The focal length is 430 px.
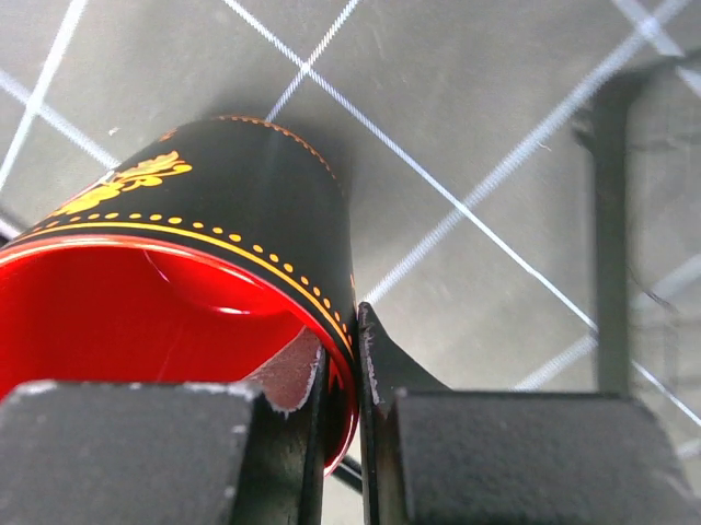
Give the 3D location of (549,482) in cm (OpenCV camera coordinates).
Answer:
(1.4, 1.5, 3.0)

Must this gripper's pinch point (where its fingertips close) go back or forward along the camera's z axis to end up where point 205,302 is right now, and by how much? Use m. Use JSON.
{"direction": "forward", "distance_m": 0.036}

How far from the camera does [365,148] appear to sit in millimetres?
215

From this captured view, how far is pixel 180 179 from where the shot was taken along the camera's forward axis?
11.1 centimetres

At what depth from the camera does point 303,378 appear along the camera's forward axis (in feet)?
0.28

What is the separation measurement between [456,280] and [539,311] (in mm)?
50

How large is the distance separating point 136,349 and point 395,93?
15.9 cm

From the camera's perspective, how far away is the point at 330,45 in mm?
199

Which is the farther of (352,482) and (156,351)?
(352,482)

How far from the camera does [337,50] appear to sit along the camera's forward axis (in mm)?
199

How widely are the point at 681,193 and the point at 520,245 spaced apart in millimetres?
77

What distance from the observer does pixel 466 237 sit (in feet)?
0.74

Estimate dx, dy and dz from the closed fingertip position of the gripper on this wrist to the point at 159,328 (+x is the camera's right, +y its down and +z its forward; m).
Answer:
(-0.075, 0.009, 0.024)

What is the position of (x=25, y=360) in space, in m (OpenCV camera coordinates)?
(-0.099, 0.030, 0.128)

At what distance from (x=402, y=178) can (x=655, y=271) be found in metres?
0.14

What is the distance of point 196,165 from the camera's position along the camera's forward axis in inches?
4.77

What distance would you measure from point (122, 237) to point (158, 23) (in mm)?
167

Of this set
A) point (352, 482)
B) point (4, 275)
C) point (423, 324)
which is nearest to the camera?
point (4, 275)

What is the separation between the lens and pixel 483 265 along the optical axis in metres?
0.23

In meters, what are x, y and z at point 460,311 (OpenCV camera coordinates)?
(0.062, 0.028, 0.245)

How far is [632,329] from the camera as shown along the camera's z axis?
0.23m

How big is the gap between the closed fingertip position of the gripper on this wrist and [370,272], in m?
0.10

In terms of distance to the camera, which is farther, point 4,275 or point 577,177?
point 577,177

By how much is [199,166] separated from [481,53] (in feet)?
0.46

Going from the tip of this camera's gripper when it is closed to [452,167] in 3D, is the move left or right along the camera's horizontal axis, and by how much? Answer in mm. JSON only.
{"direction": "right", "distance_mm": 53}

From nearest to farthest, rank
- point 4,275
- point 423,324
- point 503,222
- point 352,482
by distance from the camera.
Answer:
point 4,275 → point 503,222 → point 423,324 → point 352,482
